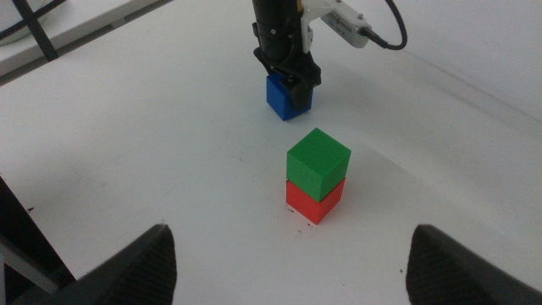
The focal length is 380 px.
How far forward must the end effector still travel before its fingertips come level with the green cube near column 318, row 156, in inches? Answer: 11.0in
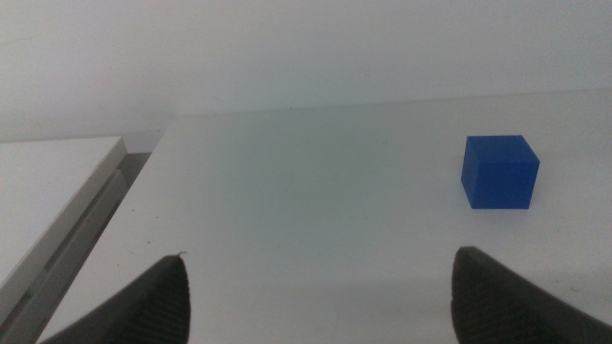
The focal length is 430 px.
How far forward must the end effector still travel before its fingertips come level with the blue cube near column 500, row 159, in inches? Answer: 10.2in
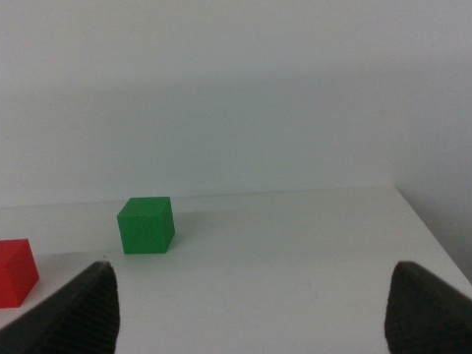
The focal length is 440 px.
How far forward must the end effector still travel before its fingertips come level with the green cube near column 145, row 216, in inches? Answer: 14.3in
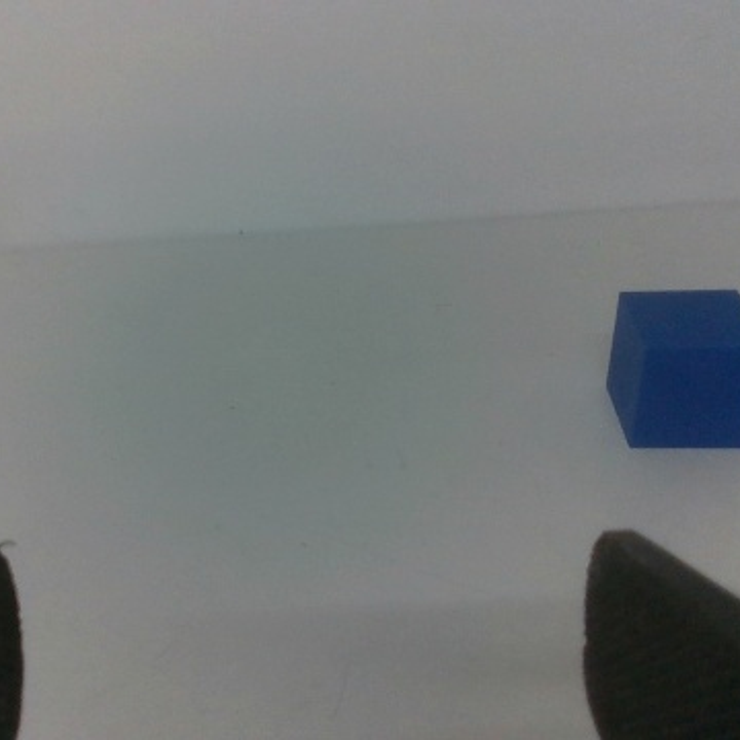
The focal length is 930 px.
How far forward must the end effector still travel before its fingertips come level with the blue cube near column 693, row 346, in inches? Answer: 10.1in
